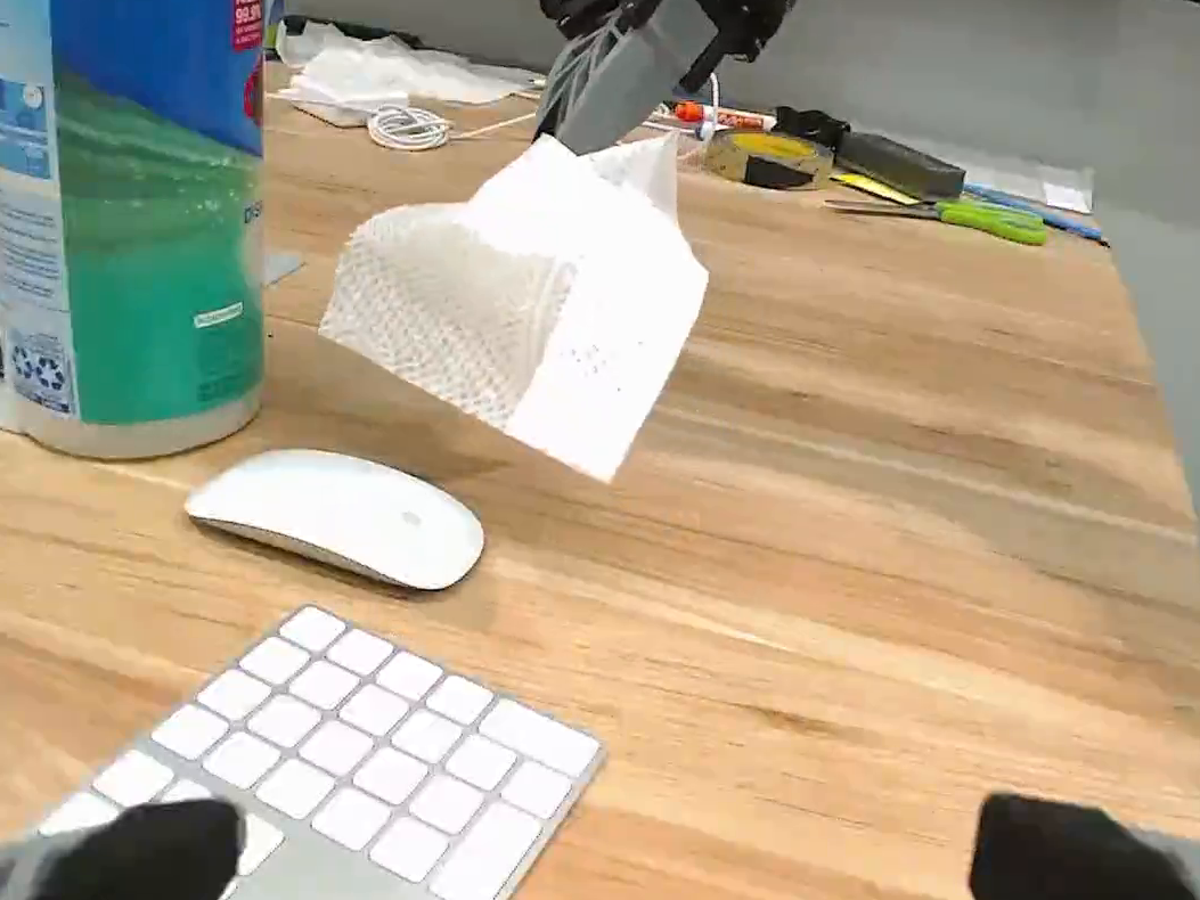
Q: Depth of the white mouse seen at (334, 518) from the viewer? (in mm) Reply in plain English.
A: The white mouse seen at (334, 518) is at a depth of 399 mm.
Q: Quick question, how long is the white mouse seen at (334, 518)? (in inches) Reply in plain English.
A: Along its longest axis, the white mouse seen at (334, 518) measures 4.2 in.
